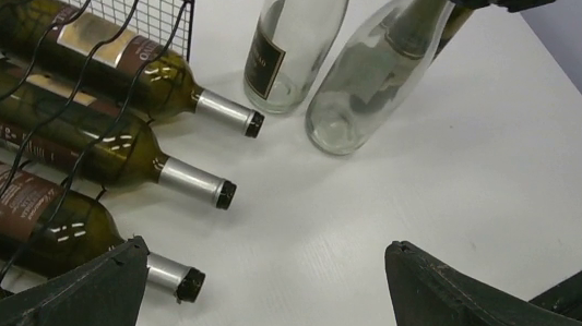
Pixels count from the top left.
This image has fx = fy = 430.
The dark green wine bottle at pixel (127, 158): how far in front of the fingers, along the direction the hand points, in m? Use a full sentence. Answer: Moving straight along its axis, the tool tip reaches the level of the dark green wine bottle at pixel (127, 158) after 0.187 m.
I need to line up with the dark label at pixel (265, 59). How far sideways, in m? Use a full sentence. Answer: The lateral move that lines the hand up with the dark label at pixel (265, 59) is 0.016 m left.
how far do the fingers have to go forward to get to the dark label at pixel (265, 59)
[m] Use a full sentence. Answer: To be level with the dark label at pixel (265, 59), the gripper must still advance 0.320 m.
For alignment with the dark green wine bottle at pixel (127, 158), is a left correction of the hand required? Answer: yes
